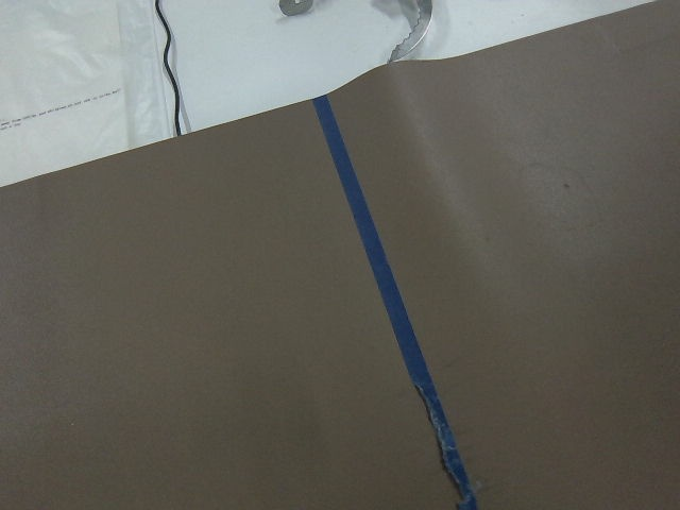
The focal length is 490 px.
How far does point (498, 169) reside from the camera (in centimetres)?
30.5

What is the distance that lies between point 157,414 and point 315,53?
37.3 centimetres

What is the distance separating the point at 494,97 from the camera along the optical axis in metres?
0.33

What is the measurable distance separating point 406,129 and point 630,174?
138mm

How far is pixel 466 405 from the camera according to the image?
252 millimetres

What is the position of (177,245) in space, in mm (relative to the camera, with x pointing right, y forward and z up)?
(-100, 303, 7)

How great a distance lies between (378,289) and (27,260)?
0.22m

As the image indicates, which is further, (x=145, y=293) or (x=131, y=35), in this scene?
(x=131, y=35)

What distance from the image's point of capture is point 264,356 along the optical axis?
0.890 feet

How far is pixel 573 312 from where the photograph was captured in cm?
26.6

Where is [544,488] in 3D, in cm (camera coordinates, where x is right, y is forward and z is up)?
(9.7, 23.4, -10.9)

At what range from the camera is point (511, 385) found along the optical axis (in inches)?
9.99

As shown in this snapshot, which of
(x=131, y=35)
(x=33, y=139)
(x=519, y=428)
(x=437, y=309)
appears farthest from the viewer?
(x=131, y=35)

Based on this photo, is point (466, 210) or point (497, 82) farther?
point (497, 82)

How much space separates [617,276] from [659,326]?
0.107 ft

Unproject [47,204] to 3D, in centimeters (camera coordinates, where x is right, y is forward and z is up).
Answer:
(-19.2, 32.3, 3.5)

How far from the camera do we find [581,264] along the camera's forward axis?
0.908 ft

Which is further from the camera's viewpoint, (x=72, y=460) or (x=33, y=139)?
(x=33, y=139)

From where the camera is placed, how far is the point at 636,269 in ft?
0.90

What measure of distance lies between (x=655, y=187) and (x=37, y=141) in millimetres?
518

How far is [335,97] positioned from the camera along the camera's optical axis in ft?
1.11

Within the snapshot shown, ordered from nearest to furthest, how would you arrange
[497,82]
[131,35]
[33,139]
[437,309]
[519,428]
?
1. [519,428]
2. [437,309]
3. [497,82]
4. [33,139]
5. [131,35]

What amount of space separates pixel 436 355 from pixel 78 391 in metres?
0.20
